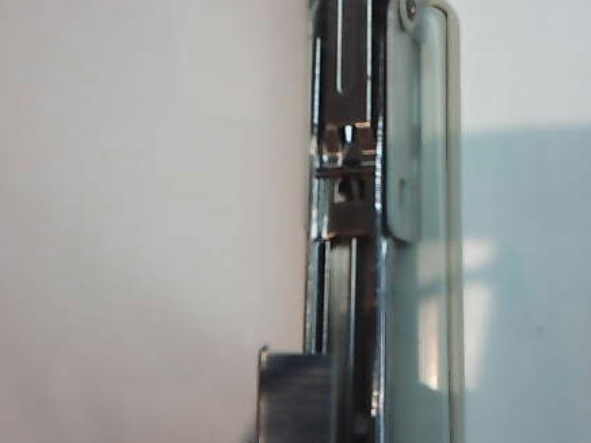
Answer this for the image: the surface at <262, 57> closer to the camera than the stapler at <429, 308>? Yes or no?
No
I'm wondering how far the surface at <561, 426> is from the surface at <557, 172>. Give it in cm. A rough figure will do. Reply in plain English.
Measured in 3D, the distance from the surface at <557, 172> to the surface at <561, 426> is 6 cm.
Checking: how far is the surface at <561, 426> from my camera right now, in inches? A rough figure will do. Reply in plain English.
Seen from the camera, the surface at <561, 426> lies at a depth of 5 in.
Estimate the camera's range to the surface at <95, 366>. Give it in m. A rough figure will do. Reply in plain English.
Measured from the camera, the surface at <95, 366> is 0.18 m away.
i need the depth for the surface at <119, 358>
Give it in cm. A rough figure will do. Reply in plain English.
Along the camera's viewing axis, the surface at <119, 358> is 18 cm out.
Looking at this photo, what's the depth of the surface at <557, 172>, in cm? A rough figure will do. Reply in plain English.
The z-distance from the camera to the surface at <557, 172> is 13 cm.
